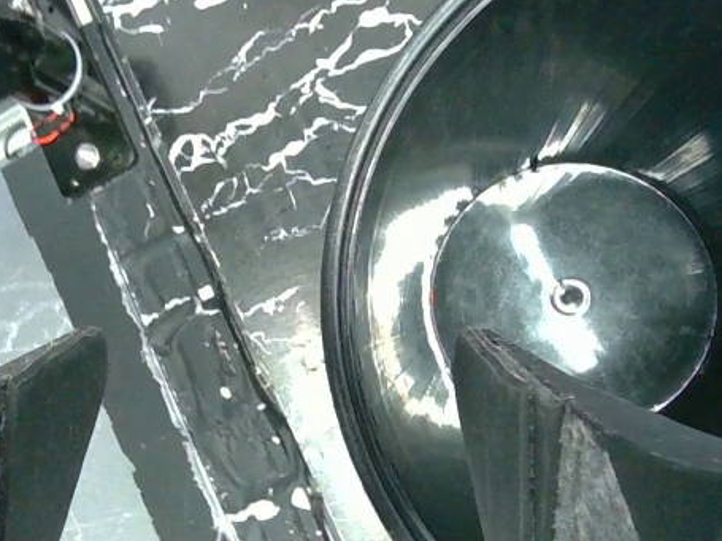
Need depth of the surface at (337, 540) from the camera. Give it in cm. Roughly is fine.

about 44 cm

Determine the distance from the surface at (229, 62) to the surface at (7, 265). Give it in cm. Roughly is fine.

about 24 cm

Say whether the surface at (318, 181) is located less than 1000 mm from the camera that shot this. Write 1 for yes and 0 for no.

1

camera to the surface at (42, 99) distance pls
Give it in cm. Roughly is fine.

about 44 cm

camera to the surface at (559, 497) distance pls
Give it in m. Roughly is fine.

about 0.09 m

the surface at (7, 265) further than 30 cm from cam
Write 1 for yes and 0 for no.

1

